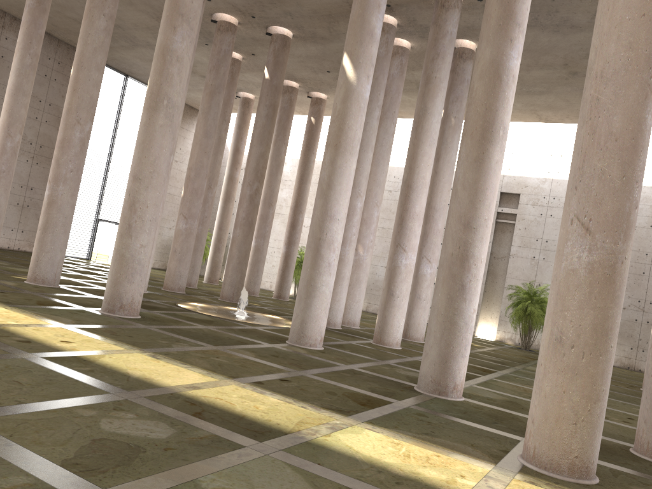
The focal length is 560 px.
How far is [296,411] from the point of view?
22.7 feet

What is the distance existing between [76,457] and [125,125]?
30446mm

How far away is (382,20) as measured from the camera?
43.5 ft

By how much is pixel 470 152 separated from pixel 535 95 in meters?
15.4

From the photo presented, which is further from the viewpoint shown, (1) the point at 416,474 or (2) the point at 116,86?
(2) the point at 116,86

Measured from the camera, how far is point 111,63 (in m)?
30.0

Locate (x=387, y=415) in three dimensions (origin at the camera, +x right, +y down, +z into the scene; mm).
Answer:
(828, 2303, 7608)

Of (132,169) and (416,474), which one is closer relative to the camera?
(416,474)

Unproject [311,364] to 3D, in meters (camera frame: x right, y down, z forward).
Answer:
(-0.27, 2.24, 10.55)

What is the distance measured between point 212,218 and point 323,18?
19.8m

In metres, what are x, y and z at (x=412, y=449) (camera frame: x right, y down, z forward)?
(0.96, 2.26, 6.21)

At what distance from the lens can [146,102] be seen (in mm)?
12327

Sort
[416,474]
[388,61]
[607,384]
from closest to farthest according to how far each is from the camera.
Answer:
[416,474], [607,384], [388,61]

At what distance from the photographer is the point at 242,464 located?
189 inches

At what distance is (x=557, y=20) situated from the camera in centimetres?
1702

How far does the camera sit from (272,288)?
112 feet

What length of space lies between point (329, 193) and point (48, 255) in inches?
309

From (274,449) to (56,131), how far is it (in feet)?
89.4

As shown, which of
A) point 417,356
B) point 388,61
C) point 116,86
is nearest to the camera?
point 417,356

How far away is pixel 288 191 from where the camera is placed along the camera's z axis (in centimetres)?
3459

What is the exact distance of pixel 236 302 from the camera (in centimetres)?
2097

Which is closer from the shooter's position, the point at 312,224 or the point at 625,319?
the point at 312,224

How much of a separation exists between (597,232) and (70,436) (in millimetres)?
5690
